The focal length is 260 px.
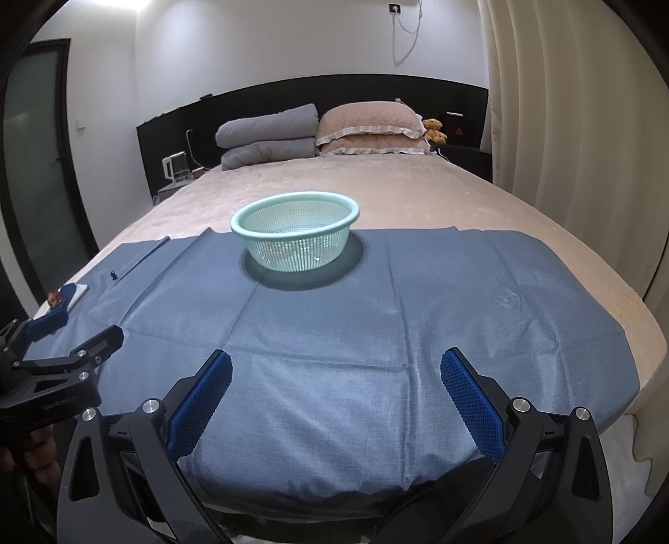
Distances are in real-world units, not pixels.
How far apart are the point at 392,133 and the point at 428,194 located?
2.946 ft

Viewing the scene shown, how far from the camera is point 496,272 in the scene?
34.6cm

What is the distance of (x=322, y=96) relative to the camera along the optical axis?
150.7cm

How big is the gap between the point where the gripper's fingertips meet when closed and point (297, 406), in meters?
0.124

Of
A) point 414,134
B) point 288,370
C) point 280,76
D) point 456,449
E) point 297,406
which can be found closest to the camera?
point 456,449

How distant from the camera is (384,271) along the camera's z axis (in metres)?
0.378

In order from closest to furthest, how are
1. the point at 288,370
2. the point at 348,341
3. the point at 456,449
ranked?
the point at 456,449
the point at 288,370
the point at 348,341

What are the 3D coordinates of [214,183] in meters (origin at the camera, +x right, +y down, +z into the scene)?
(-0.575, -0.459, 1.084)

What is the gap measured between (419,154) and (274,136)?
0.854 metres

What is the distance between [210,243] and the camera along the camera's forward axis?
0.488 metres

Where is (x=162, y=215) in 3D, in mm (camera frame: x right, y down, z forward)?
(-629, -231, 770)

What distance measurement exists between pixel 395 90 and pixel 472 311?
1.849 meters

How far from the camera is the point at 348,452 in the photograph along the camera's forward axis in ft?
0.597

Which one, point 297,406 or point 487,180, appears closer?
point 297,406

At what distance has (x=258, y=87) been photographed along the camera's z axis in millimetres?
1452

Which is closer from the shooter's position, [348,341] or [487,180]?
[348,341]

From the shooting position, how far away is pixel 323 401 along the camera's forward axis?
0.219 m

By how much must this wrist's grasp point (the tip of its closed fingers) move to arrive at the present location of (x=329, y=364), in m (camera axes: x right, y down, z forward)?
(-0.006, 0.050, 0.122)

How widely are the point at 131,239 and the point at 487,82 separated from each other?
2.481 m

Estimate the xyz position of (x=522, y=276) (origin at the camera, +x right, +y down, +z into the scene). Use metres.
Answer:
(0.299, -0.003, 0.331)

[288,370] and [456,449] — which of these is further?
[288,370]

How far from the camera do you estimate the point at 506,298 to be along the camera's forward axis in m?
0.297

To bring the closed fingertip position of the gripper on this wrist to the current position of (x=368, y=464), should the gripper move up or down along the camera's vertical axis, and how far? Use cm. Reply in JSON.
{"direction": "down", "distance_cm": 11.8}

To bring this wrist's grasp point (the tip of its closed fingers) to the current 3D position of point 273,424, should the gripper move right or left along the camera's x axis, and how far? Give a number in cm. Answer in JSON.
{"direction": "left", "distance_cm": 5.6}

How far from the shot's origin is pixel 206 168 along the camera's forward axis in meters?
1.775

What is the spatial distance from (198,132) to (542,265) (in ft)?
7.371

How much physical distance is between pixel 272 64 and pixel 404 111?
105.4cm
